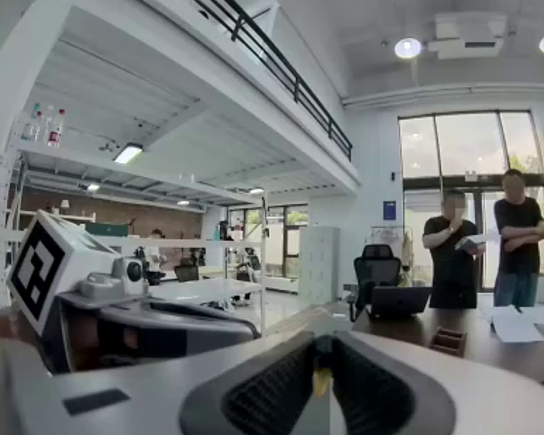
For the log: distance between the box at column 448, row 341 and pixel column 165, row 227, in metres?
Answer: Around 6.714 metres
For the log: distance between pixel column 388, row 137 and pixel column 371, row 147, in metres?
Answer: Around 0.449 metres
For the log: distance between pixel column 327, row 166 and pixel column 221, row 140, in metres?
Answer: Around 1.596 metres
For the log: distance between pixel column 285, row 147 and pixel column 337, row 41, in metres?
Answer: Around 3.256 metres
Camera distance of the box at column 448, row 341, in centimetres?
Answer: Around 46.0 centimetres
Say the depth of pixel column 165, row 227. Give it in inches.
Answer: Around 240.9 inches
